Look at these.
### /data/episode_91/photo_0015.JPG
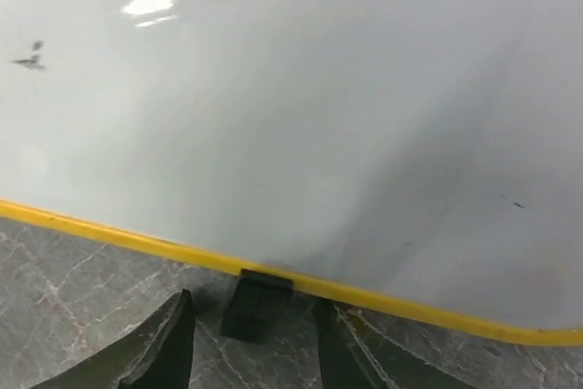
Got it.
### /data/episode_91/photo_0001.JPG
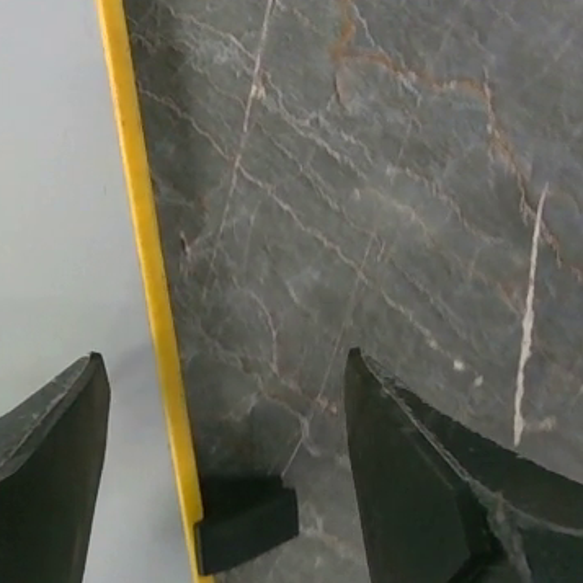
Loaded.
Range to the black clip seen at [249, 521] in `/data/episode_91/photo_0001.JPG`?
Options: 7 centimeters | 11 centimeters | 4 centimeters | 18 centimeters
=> 18 centimeters
